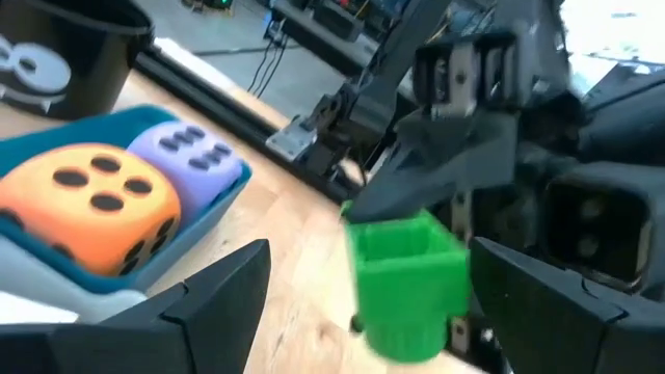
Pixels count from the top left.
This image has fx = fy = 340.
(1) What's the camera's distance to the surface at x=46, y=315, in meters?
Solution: approx. 0.161m
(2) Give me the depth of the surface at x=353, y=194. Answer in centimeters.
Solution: approx. 51.7cm
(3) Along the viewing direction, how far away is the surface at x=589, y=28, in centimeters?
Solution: approx. 371.2cm
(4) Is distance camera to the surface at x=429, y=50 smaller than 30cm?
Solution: yes
